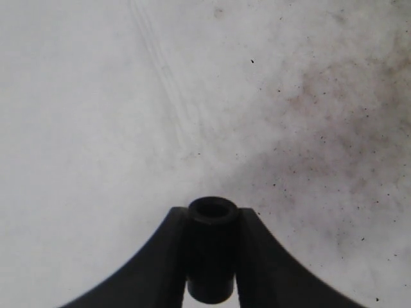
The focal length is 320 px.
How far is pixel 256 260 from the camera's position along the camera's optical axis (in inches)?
3.15

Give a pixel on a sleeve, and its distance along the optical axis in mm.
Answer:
[210, 257], 106 mm

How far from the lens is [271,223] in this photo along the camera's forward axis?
23.7 cm

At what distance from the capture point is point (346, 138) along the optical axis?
0.24 metres

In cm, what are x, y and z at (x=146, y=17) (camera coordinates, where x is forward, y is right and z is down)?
(28.0, -5.3, -10.8)

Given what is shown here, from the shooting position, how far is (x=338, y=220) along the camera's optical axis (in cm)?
23.1

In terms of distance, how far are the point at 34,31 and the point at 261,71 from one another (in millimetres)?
210

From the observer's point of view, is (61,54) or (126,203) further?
(61,54)

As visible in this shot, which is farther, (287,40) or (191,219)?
(287,40)

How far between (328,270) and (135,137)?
0.18 m

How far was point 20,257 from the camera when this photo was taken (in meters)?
0.26

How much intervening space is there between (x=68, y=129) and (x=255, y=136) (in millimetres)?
159

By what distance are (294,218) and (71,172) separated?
18.3 centimetres

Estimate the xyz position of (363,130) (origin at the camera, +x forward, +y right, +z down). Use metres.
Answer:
(0.239, 0.117, -0.007)

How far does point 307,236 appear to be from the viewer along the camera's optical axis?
0.23 metres

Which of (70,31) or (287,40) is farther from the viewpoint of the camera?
(70,31)

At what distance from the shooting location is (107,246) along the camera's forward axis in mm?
252

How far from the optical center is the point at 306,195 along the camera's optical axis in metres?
0.24
